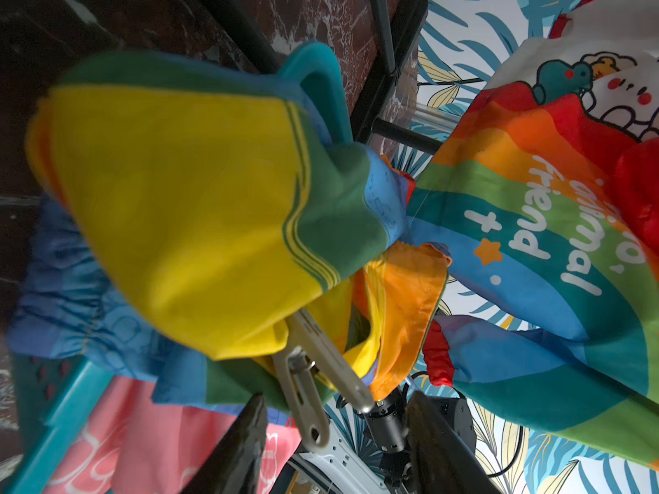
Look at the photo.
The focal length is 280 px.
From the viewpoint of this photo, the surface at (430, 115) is 83cm away.
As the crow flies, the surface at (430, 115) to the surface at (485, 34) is 29cm.
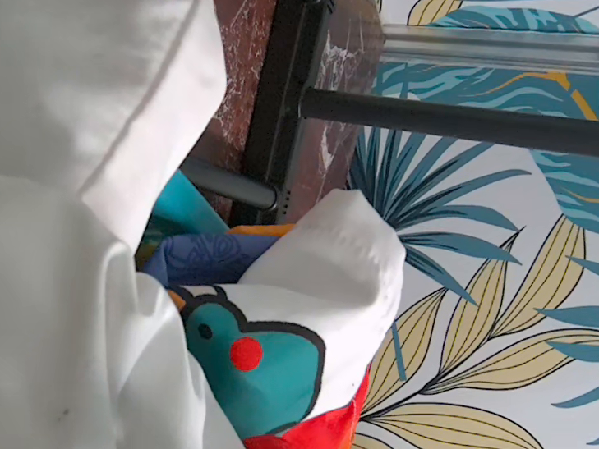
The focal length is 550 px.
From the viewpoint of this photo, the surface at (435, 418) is 79cm away.
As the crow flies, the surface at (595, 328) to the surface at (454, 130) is 45cm.
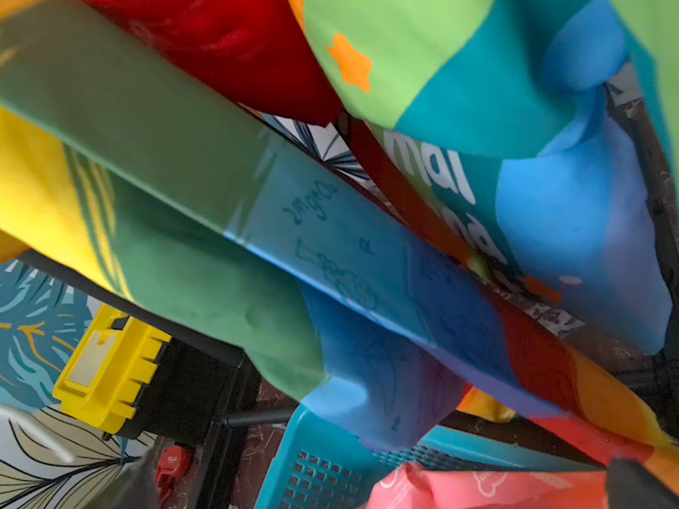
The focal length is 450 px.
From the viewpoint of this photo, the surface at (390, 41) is 10cm away.
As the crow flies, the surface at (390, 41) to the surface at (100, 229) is 8cm.
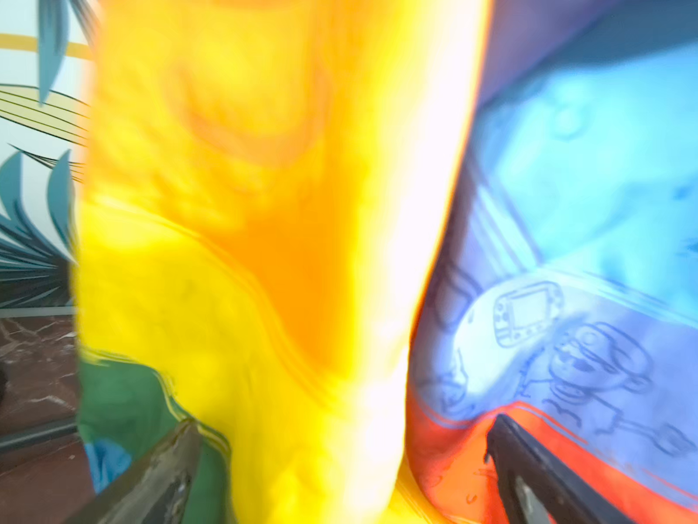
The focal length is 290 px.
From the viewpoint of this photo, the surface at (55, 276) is 47cm away.
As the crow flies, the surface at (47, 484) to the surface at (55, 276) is 30cm.
